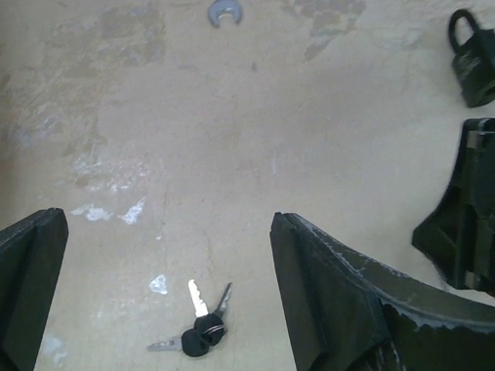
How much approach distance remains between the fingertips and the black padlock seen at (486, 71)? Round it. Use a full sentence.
The fingertips would draw even with the black padlock seen at (486, 71) after a forward move of 20 centimetres.
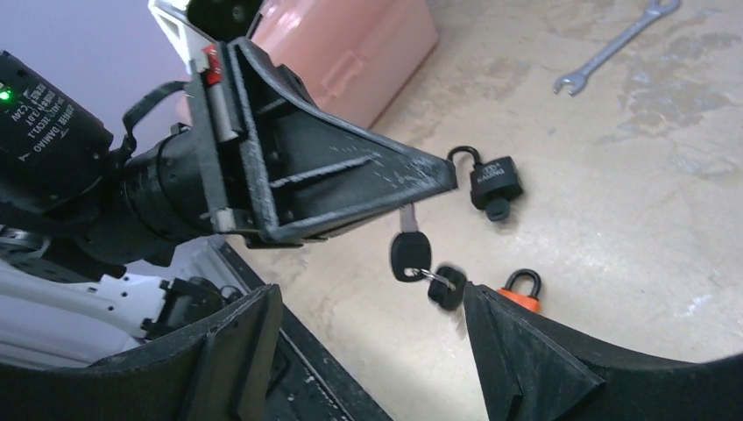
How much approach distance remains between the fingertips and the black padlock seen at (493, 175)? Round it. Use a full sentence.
The fingertips would draw even with the black padlock seen at (493, 175) after a forward move of 25 centimetres.
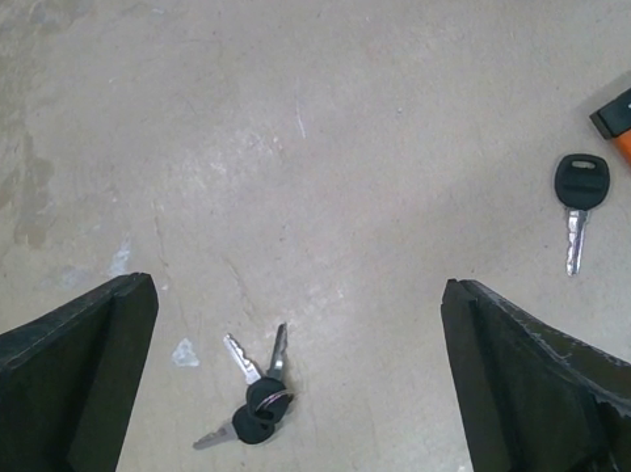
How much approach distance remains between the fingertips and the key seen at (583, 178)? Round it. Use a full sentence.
The fingertips would draw even with the key seen at (583, 178) after a forward move of 12 centimetres.
